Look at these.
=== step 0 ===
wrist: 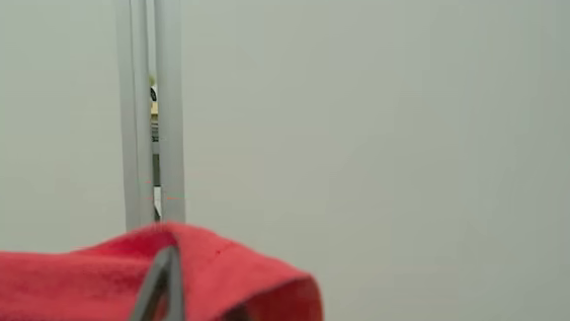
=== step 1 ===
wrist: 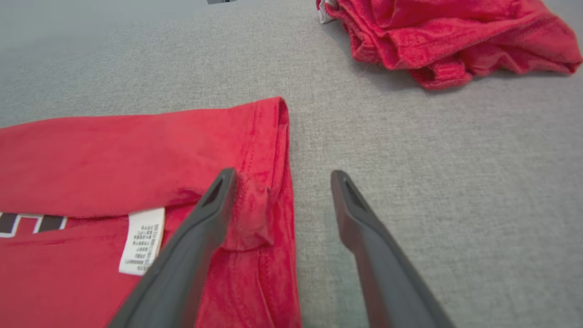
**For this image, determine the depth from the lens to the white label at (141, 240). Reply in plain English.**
It's roughly 0.116 meters from the lens.

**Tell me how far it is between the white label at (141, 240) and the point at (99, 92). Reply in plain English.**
Approximately 0.167 meters.

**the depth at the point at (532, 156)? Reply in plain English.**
The point at (532, 156) sits about 0.134 meters away.

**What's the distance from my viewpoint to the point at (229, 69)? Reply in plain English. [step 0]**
About 0.609 meters.

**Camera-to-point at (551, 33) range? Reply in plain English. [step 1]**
Approximately 0.146 meters.

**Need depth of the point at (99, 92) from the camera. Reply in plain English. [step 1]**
Maybe 0.207 meters.

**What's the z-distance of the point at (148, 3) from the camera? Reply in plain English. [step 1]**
Around 0.559 meters.

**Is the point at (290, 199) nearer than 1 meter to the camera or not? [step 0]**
Yes.

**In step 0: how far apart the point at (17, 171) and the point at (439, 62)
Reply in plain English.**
Estimated: 0.526 meters.

